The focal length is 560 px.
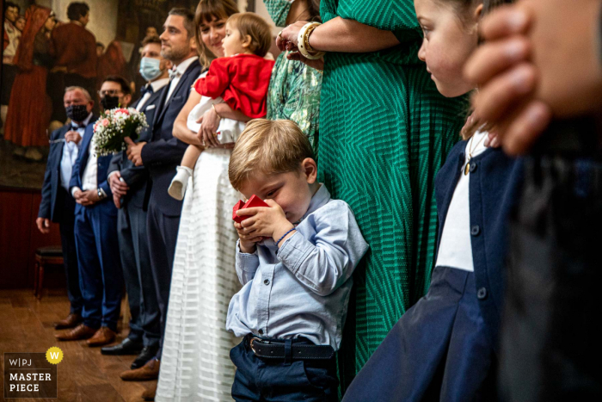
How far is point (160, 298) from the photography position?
3594 mm

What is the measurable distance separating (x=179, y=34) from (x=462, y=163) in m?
3.45

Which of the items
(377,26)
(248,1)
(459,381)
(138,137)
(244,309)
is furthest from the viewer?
(248,1)

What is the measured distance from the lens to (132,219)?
4.19 meters

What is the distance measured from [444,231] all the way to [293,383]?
730 millimetres

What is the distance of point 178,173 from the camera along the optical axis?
277 cm

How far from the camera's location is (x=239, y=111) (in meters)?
2.56

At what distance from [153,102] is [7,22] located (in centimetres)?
611

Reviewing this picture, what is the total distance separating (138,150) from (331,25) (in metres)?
2.54

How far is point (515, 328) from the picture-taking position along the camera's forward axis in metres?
0.46

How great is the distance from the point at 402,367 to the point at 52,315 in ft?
19.5

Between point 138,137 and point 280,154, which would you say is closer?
point 280,154

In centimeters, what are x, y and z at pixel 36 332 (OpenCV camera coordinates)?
(-240, 119, 505)

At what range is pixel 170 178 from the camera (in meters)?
3.44

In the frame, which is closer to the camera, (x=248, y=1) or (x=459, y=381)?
(x=459, y=381)

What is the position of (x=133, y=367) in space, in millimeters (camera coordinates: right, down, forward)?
(-1151, 1142, 3834)

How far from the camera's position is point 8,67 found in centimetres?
889

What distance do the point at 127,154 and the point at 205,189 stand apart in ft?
5.52

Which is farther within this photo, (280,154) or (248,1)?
(248,1)

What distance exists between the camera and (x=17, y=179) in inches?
339

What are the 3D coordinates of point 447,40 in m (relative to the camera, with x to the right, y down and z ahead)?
(0.29, -0.31, 1.08)

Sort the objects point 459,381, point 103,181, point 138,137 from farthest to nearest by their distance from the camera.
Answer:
1. point 103,181
2. point 138,137
3. point 459,381

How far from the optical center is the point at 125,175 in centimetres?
407
